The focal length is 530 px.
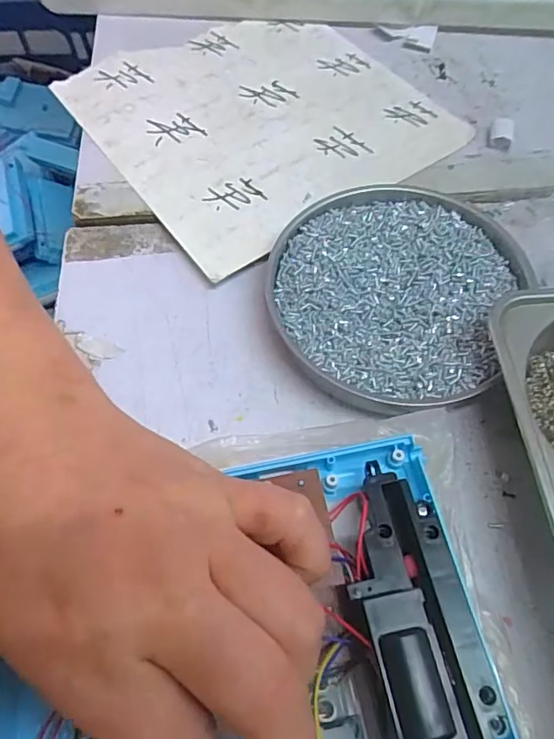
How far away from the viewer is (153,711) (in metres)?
0.132

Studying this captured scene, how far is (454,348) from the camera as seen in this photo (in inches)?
10.44

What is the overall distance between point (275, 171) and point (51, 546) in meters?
0.269

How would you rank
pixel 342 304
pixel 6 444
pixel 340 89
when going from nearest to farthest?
pixel 6 444, pixel 342 304, pixel 340 89

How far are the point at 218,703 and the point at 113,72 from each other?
409mm

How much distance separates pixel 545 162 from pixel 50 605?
36.7 cm

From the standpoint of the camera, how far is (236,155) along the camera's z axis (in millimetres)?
345

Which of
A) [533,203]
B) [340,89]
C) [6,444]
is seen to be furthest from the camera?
[340,89]

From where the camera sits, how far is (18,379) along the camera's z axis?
17.1 centimetres

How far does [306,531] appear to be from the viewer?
0.547 ft

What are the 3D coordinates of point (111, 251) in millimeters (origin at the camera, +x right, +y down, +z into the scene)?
(-99, -71, 318)

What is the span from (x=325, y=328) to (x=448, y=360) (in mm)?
64

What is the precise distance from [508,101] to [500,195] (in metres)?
0.095

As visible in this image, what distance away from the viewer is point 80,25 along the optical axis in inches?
37.07

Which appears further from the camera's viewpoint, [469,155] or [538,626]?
[469,155]

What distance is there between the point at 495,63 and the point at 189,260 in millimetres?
283

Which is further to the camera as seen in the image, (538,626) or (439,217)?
(439,217)

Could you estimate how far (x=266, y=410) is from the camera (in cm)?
27.0

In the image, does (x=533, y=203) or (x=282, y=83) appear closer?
(x=533, y=203)

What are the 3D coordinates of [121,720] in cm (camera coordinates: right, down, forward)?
(-3.8, 8.6, 13.1)

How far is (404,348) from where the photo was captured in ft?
0.890

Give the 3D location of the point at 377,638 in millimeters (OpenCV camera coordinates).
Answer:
(30, 81, 159)

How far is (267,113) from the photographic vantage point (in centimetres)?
36.9
